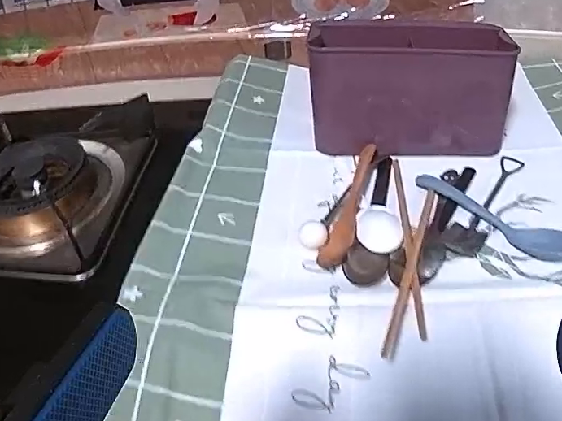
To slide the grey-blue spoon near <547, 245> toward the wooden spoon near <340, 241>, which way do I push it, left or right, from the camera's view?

Left.

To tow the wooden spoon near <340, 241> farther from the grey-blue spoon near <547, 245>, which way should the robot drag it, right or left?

Left.

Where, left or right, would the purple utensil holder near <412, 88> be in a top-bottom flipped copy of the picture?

Right.

